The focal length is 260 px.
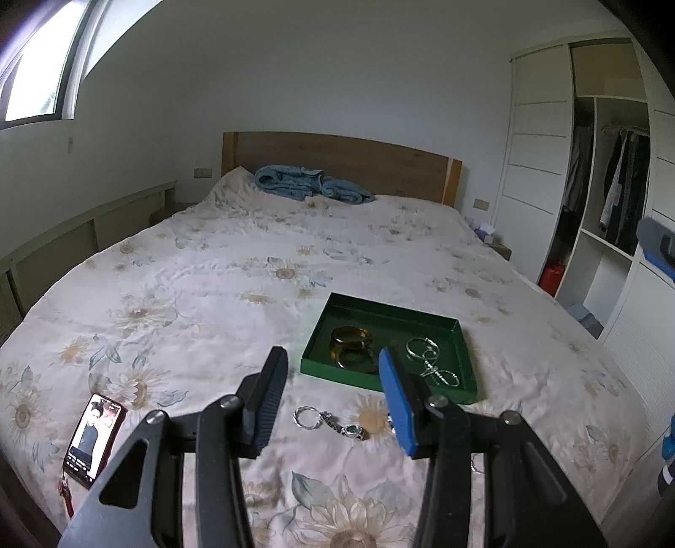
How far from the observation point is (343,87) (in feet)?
5.078

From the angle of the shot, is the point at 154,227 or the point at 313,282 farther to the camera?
the point at 154,227

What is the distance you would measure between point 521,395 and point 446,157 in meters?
1.911

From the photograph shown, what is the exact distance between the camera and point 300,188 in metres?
1.499

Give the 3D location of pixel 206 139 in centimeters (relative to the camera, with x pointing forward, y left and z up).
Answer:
(165.3, 101.8, 115.3)

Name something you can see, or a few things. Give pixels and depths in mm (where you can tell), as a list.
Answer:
- open wardrobe (608,202)
- silver chain necklace (434,369)
- phone (94,434)
- green tray (465,363): 436 mm
- folded blue blanket (310,184): 1511 mm
- ring (327,420)

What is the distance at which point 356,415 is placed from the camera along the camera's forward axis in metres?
0.340

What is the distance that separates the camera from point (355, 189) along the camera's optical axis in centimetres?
156.9

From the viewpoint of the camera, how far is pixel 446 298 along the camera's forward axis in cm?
68.2

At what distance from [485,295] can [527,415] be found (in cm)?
47.0

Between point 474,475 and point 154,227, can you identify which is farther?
point 154,227

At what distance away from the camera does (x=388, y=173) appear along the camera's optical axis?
5.836 ft

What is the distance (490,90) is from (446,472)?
2.608 meters

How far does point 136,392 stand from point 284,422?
243mm

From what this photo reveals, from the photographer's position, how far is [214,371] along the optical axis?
370mm

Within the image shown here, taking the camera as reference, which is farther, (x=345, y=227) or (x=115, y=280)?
(x=345, y=227)

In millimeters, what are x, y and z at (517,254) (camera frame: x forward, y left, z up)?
(1722, -1486, 235)

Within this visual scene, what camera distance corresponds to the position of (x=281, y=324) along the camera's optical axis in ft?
1.651
